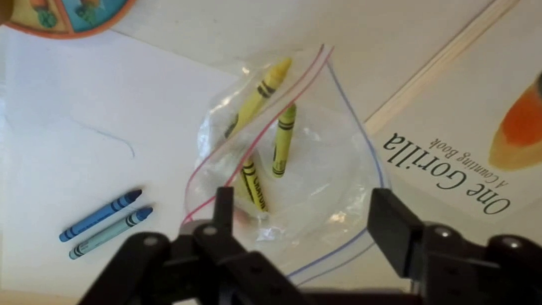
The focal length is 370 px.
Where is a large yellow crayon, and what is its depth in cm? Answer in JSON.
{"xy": [258, 98], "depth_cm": 21.3}
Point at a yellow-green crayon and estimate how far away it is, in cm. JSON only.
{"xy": [283, 140], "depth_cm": 22.6}
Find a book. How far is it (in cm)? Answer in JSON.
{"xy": [471, 162], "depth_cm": 24.3}
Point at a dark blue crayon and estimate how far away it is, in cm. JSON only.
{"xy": [102, 214], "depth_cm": 26.7}
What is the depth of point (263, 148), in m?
0.240
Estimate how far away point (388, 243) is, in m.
0.145
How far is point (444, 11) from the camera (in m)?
0.184
